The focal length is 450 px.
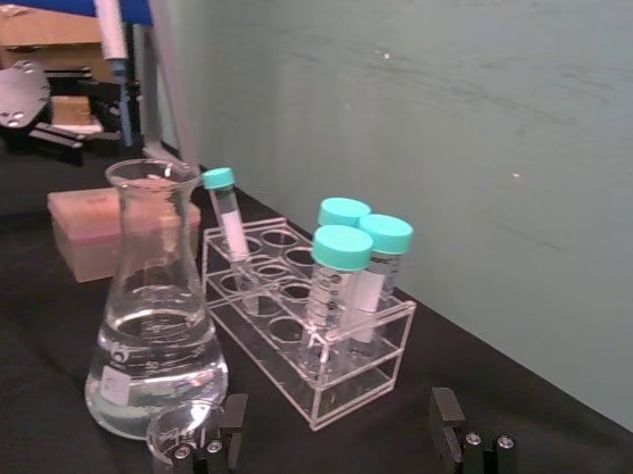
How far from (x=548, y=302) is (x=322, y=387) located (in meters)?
0.575

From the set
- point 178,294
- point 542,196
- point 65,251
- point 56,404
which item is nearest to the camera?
point 178,294

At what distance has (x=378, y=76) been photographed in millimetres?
882

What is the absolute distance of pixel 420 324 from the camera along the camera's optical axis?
0.407 metres

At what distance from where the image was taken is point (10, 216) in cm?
47.7

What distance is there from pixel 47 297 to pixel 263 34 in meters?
0.957

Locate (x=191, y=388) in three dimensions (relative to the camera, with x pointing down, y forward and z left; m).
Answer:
(0.087, 0.253, 0.071)

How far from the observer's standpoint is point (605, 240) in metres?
0.627

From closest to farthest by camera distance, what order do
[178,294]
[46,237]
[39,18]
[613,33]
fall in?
[178,294], [46,237], [613,33], [39,18]

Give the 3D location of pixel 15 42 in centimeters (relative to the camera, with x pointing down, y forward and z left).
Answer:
(-62.7, 146.4, 97.0)

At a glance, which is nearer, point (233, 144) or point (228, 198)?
point (228, 198)

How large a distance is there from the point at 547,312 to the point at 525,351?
8.8 cm

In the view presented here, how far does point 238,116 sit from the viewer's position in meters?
1.301

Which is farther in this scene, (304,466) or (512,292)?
(512,292)

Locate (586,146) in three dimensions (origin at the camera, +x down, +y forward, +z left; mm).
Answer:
(-128, 623, -379)

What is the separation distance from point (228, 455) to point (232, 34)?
1288mm

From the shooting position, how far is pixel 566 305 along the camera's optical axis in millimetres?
687

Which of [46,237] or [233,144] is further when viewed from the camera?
[233,144]

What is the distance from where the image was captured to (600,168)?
614 millimetres

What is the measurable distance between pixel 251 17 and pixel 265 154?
34.5 cm

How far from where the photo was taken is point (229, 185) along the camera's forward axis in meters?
0.333

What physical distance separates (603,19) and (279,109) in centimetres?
73.4

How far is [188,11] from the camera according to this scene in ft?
4.595
